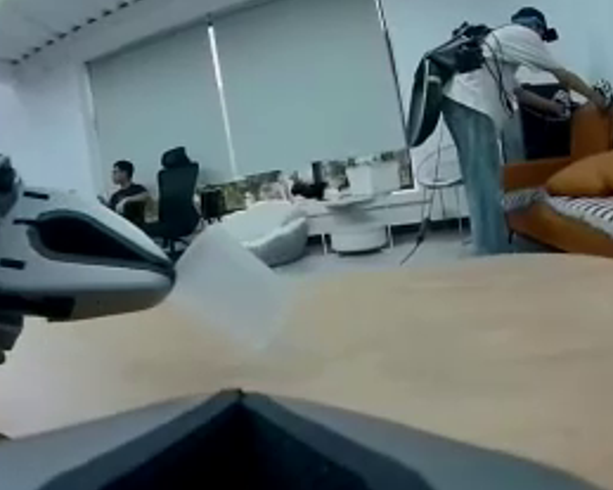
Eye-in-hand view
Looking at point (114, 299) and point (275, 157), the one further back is point (275, 157).
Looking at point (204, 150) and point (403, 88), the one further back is point (204, 150).
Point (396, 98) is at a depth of 3.16 m.
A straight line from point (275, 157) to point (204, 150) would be 0.76 m long.
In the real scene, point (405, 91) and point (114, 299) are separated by 3.30 m, point to point.
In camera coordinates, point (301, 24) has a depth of 3.11 m.
